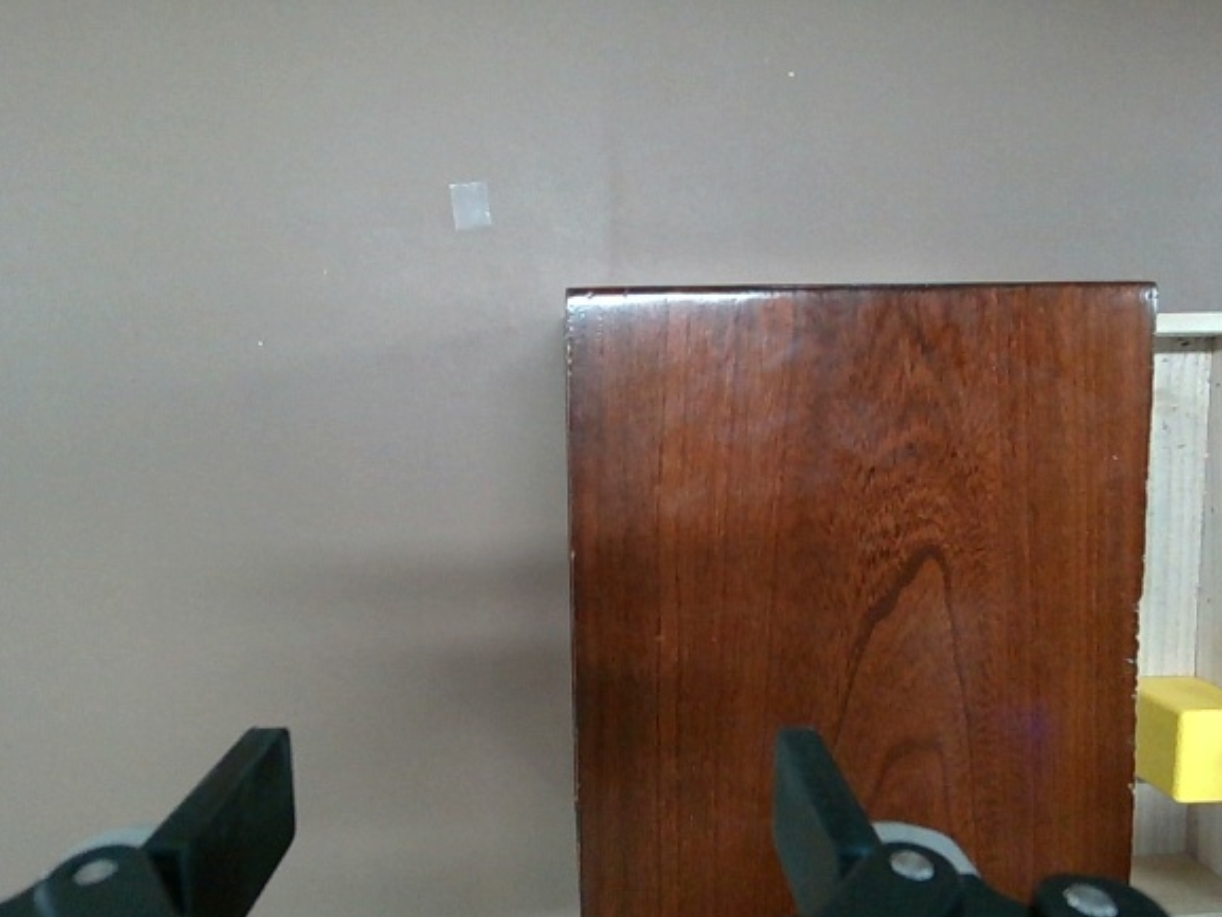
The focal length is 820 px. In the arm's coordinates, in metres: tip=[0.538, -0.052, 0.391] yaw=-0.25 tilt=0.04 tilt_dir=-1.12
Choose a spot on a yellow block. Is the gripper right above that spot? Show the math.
Yellow block: at (1197, 731)
Where the gripper would land: (554, 472)
Offset right in the picture ≈ 0.324 m
Offset up in the picture ≈ -0.116 m
Picture right, in the arm's axes = (cos(yaw), sin(yaw)) = (cos(-0.25), sin(-0.25)) = (0.969, -0.247)
Picture up, in the arm's axes = (-sin(yaw), cos(yaw)) = (0.247, 0.969)
Move = offset right × picture right + offset up × picture up = 0.324 × (0.969, -0.247) + (-0.116) × (0.247, 0.969) = (0.285, -0.192) m
New position = tip + move = (0.538, -0.052) + (0.285, -0.192) = (0.823, -0.244) m
Distance to move = √(0.285² + (-0.192)²) = 0.344 m
Lined up (within 0.02 m)? 0.344 ≥ 0.02, so no
